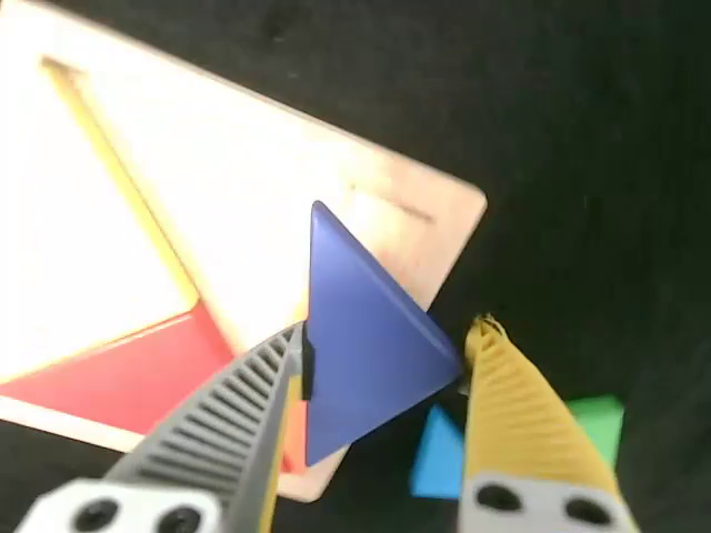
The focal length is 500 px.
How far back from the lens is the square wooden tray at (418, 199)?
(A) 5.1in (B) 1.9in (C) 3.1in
(A) 5.1in
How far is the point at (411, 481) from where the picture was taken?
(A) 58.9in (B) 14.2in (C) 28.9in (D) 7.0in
(D) 7.0in
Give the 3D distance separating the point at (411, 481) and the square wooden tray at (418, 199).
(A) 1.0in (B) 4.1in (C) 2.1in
(B) 4.1in
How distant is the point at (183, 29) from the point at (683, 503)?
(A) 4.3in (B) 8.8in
(B) 8.8in
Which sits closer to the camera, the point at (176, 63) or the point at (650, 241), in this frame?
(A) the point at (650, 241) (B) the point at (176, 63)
(B) the point at (176, 63)
